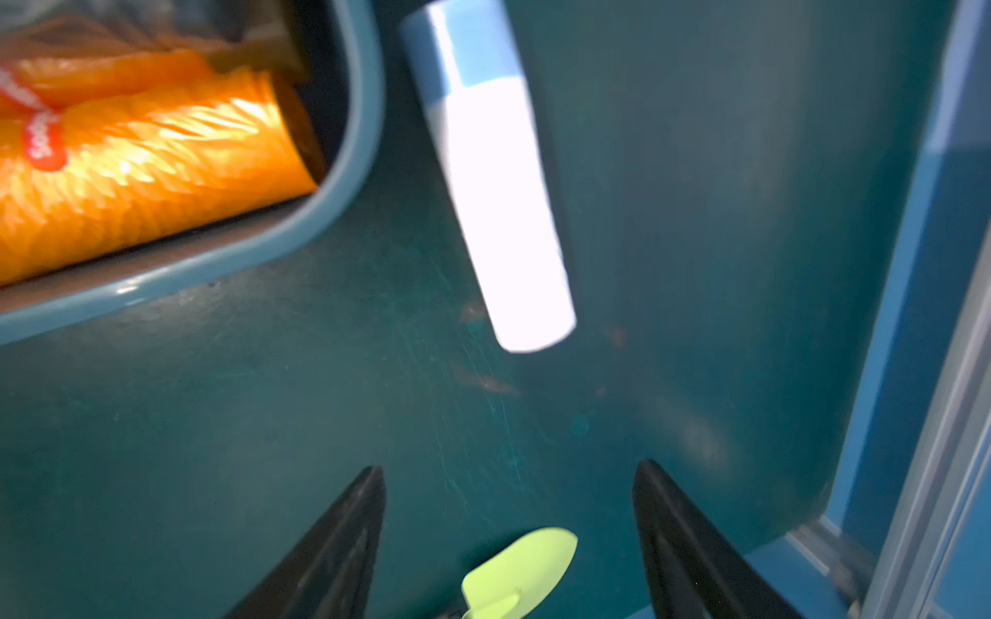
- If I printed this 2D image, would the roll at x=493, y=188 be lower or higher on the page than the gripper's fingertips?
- higher
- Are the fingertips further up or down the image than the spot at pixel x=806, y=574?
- up
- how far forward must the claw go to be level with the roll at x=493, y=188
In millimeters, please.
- around 98 mm
